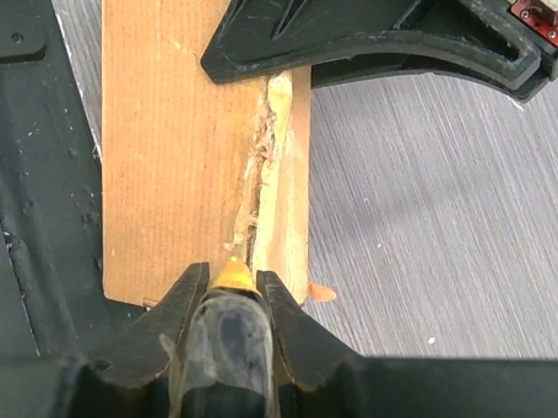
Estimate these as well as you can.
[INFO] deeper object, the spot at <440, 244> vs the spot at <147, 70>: the spot at <440, 244>
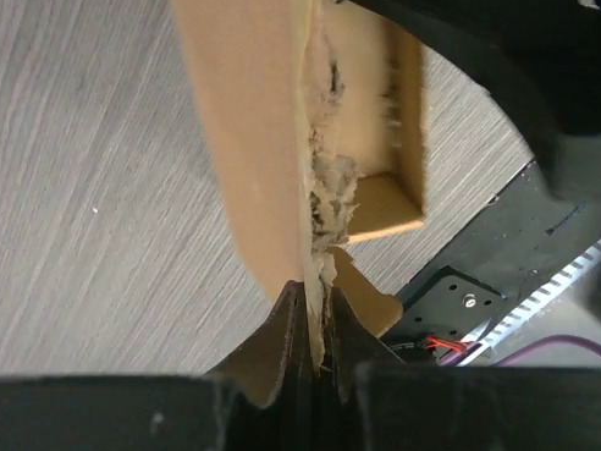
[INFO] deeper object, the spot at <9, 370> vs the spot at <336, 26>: the spot at <9, 370>
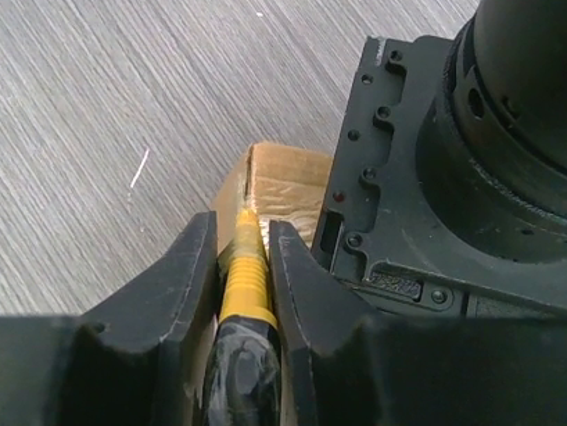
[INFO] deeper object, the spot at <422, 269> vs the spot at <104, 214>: the spot at <104, 214>
